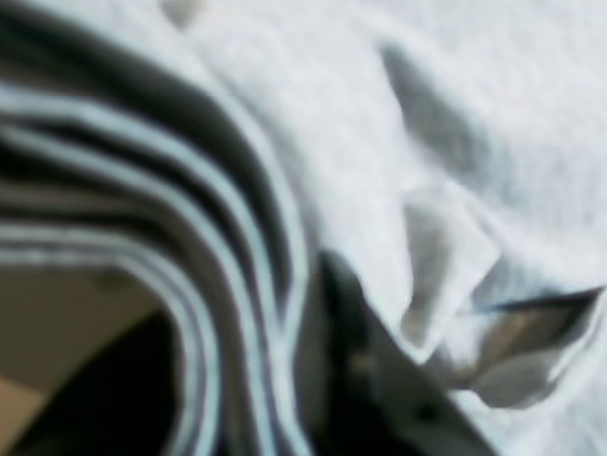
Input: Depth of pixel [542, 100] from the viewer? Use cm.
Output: 16.4 cm
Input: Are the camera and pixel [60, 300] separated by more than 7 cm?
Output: yes
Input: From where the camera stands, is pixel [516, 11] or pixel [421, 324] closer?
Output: pixel [421, 324]
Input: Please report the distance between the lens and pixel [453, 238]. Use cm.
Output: 14.9 cm
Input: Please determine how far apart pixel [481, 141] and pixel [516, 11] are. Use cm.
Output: 3.1 cm
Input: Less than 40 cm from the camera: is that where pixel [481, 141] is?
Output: yes
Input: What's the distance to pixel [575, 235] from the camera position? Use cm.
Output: 16.4 cm
